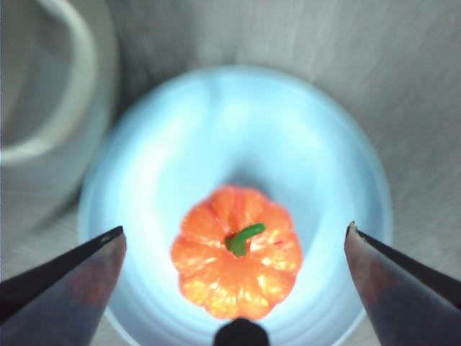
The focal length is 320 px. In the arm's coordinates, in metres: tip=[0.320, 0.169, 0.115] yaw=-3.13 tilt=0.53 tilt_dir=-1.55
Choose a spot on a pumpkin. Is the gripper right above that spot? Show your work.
Pumpkin: at (238, 254)
Spot straight below the gripper: (235, 232)
Offset right in the image ≈ 0.002 m
Offset up in the image ≈ -0.012 m
Image right, in the arm's axes = (cos(yaw), sin(yaw)) = (cos(-3.13), sin(-3.13)) = (-1.000, -0.012)
Image up, in the arm's axes = (-sin(yaw), cos(yaw)) = (0.012, -1.000)
Move = offset right · image right + offset up · image up = 0.002 · (-1.000, -0.012) + (-0.012) · (0.012, -1.000) = (-0.002, 0.012) m
Target = tip + move = (0.320, 0.169) + (-0.002, 0.012) = (0.318, 0.181) m
Length of the move = √((-0.002)² + 0.012²) = 0.012 m
Lined up (within 0.02 m)? 0.012 < 0.02, so yes
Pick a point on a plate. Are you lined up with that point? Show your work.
Plate: at (239, 125)
Spot straight below the gripper: (235, 232)
Offset right in the image ≈ 0.002 m
Offset up in the image ≈ 0.076 m
Image right, in the arm's axes = (cos(yaw), sin(yaw)) = (cos(-3.13), sin(-3.13)) = (-1.000, -0.012)
Image up, in the arm's axes = (-sin(yaw), cos(yaw)) = (0.012, -1.000)
Move = offset right · image right + offset up · image up = 0.002 · (-1.000, -0.012) + 0.076 · (0.012, -1.000) = (-0.001, -0.076) m
Target = tip + move = (0.320, 0.169) + (-0.001, -0.076) = (0.319, 0.093) m
Length of the move = √((-0.001)² + (-0.076)²) = 0.076 m
Lined up (within 0.02 m)? 0.076 ≥ 0.02, so no
